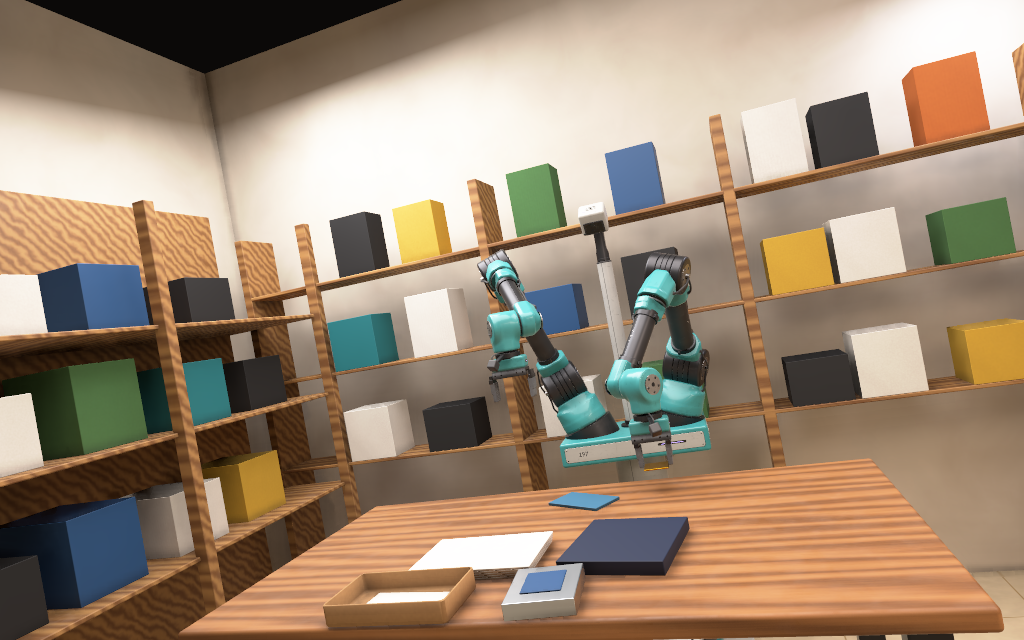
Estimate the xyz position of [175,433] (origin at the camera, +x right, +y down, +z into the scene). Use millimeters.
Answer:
(-1068, 360, 2059)

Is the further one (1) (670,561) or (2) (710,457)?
(2) (710,457)

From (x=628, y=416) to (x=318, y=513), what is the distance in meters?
1.723

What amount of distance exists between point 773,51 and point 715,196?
750 mm

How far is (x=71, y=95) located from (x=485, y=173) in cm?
174.1

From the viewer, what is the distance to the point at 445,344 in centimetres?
267.8

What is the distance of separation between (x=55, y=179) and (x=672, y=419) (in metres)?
2.509

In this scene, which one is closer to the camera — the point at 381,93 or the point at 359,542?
the point at 359,542

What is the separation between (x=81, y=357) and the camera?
2335 millimetres

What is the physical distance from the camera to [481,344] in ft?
9.961

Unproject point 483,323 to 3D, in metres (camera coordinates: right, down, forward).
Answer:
(-0.133, 0.016, 3.028)

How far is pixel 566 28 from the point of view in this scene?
2839mm

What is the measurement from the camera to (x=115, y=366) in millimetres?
2009

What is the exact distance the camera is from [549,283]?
292.0cm

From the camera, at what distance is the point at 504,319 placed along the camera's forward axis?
175.4 cm

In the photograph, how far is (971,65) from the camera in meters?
2.084

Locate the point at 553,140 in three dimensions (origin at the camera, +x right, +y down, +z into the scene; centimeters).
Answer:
(18.4, -79.8, 288.2)

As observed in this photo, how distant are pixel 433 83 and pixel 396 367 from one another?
136.4 cm

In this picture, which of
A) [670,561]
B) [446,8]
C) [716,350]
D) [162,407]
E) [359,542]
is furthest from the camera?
[446,8]

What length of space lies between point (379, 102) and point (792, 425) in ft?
7.773

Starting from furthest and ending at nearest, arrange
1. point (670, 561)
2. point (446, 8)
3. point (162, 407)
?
point (446, 8)
point (162, 407)
point (670, 561)

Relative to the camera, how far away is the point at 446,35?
3.012 metres

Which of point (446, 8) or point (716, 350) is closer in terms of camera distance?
point (716, 350)
